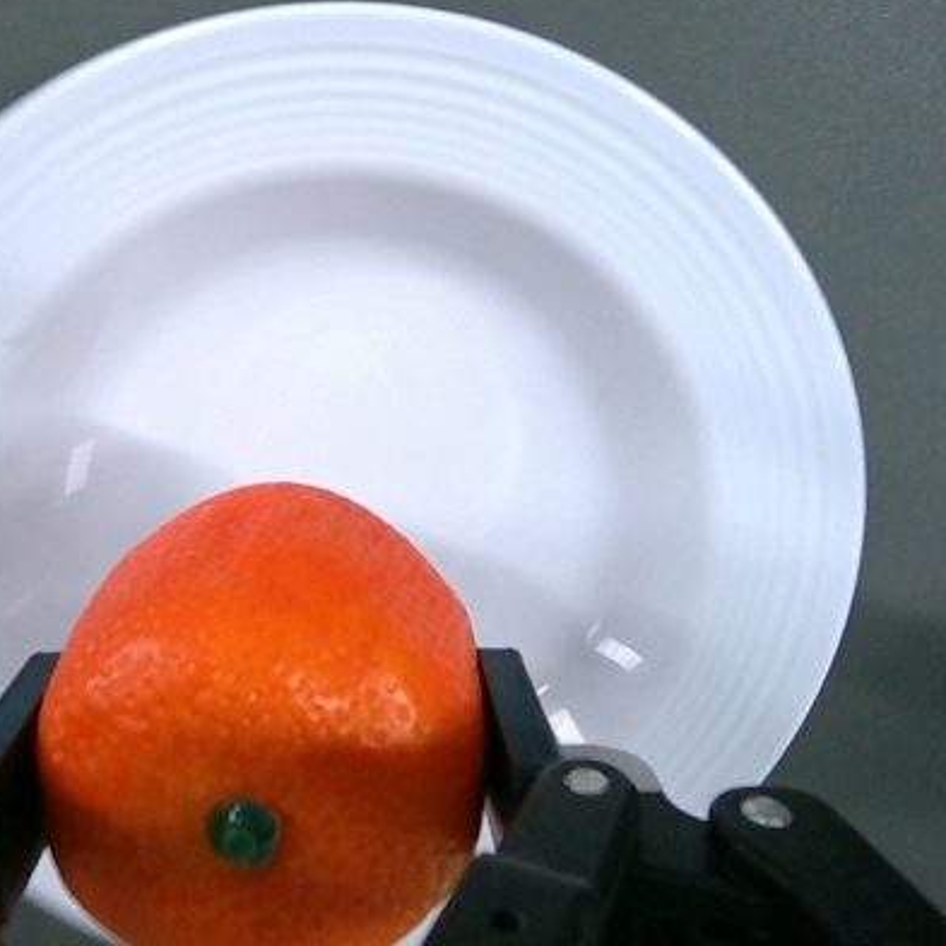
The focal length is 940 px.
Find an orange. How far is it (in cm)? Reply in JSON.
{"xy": [258, 658], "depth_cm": 12.1}
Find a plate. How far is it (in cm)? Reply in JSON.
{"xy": [355, 273], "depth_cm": 20.8}
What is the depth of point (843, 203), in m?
0.212
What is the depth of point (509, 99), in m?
0.191
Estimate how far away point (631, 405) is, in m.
0.211
